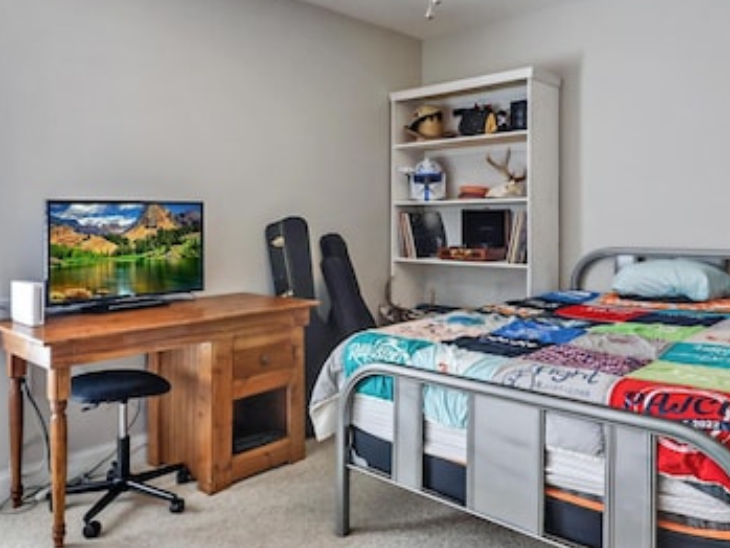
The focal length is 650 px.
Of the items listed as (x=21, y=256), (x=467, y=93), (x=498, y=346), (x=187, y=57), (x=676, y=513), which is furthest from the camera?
(x=467, y=93)

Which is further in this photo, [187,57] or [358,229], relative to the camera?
[358,229]

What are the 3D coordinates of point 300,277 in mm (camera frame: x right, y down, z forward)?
(-380, 9, 3819)

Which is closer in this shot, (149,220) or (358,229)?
(149,220)

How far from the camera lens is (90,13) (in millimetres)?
2921

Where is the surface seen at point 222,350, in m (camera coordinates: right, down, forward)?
(-0.63, 0.33, 2.90)

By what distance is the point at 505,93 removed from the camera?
424 cm

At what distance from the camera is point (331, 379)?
2.65 meters

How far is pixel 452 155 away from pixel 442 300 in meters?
1.03

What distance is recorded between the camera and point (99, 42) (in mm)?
2963

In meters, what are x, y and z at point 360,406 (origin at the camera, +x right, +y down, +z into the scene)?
(-0.02, 0.49, 2.50)

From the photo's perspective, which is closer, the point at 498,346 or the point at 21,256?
the point at 498,346

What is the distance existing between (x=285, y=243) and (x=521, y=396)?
6.82 ft

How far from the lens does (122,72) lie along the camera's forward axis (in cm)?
306

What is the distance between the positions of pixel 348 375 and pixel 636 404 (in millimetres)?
1073

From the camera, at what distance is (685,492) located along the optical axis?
172 cm

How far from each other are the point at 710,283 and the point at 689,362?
135 cm

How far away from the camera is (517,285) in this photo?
4.31m

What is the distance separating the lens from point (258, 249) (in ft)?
12.3

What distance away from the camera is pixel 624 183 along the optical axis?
12.6ft

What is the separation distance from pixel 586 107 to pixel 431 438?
2.55 metres

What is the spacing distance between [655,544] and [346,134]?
3067 mm

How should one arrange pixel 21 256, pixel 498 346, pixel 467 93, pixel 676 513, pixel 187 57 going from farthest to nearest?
pixel 467 93
pixel 187 57
pixel 21 256
pixel 498 346
pixel 676 513
